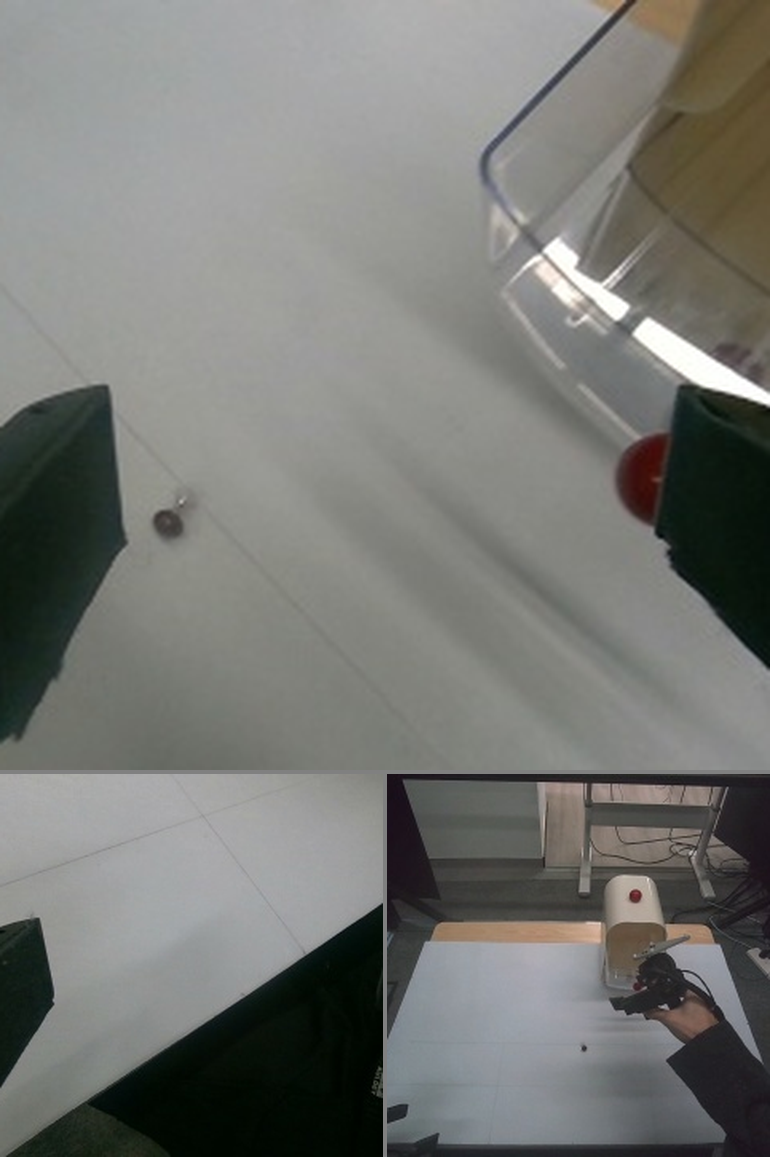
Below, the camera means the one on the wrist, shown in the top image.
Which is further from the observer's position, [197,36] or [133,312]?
[197,36]

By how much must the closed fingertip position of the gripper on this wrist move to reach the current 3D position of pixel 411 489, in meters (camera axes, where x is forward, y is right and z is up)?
(0.142, 0.010, -0.031)

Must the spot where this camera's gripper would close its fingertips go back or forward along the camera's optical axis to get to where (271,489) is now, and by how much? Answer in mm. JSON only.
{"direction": "forward", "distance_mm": 142}

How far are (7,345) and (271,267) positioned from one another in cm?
11.5

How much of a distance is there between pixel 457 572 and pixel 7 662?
0.629 feet

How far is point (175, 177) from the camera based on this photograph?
31.2cm

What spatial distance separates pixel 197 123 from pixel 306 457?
175 mm

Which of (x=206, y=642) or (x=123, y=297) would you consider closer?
(x=206, y=642)

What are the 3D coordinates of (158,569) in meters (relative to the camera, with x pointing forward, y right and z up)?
(0.243, -0.081, -0.066)

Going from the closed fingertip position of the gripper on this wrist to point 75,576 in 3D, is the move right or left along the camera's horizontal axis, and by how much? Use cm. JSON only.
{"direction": "left", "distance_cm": 3.7}

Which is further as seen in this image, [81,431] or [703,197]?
[703,197]

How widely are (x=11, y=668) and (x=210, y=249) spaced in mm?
250

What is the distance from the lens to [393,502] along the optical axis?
253mm

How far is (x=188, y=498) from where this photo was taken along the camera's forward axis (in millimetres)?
253

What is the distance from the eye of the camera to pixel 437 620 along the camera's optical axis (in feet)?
0.778

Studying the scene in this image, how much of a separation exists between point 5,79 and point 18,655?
363mm

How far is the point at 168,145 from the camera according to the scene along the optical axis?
319mm

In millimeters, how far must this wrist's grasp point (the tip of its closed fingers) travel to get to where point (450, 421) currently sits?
155

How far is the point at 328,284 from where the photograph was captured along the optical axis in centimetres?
28.9

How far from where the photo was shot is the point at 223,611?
9.37 inches

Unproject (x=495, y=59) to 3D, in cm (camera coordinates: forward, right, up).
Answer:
(33.6, 5.2, 15.5)

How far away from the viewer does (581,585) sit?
24.2cm

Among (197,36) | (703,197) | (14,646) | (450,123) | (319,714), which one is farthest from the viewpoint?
(197,36)

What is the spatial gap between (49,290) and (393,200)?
15.4cm

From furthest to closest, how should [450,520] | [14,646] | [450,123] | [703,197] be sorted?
[450,123], [703,197], [450,520], [14,646]

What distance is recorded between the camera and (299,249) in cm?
29.6

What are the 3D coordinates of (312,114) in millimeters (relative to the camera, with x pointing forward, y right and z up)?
(325, -34, 127)
